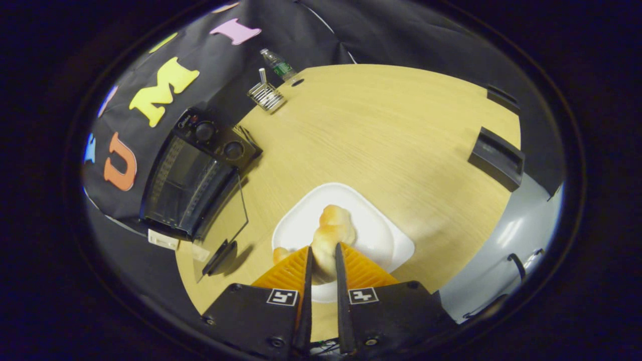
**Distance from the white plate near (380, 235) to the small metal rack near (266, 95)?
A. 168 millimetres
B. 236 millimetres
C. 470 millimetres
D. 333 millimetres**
C

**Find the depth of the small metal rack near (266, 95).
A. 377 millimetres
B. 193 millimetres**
A

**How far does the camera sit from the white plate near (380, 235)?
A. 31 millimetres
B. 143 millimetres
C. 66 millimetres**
B

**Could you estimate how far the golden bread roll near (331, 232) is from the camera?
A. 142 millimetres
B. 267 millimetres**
A

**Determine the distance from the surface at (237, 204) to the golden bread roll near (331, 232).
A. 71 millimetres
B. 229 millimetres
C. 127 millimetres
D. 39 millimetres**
B

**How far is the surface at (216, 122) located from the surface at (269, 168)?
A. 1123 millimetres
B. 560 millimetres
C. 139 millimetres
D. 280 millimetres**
C

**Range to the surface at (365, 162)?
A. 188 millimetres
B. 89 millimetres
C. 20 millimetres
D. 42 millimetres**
A

